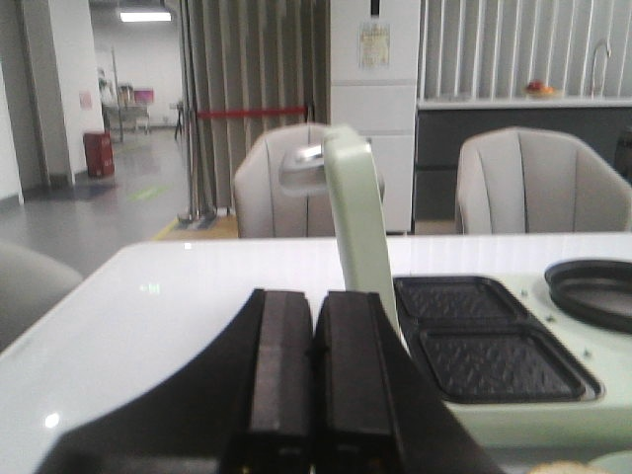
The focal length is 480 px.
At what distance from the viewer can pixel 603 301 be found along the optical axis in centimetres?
53.0

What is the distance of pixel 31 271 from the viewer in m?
0.730

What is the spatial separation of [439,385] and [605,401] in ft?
0.386

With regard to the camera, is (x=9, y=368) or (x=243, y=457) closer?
(x=243, y=457)

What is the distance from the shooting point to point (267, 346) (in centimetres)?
9.3

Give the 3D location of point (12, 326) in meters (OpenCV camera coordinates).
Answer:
(-0.433, 0.158, 0.694)

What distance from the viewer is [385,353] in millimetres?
91

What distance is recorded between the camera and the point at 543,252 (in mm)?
845

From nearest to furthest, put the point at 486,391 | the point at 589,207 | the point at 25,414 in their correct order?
the point at 486,391, the point at 25,414, the point at 589,207

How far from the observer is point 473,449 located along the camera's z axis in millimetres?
69

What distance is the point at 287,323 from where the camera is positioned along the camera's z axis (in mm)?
102

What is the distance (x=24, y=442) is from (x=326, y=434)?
17.44 inches

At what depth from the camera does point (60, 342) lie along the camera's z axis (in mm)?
570

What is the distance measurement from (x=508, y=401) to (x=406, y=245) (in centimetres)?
54.2

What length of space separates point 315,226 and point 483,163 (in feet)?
1.918

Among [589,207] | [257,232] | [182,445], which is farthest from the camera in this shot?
[257,232]

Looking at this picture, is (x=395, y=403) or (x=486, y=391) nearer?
(x=395, y=403)

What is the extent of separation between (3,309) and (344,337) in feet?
2.477

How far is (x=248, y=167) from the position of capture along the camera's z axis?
155.5cm

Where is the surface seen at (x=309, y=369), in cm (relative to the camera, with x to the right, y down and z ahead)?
(-0.1, 2.8, 8.9)

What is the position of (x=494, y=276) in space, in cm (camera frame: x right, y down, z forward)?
(21.1, 7.4, 58.0)

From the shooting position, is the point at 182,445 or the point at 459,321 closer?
the point at 182,445
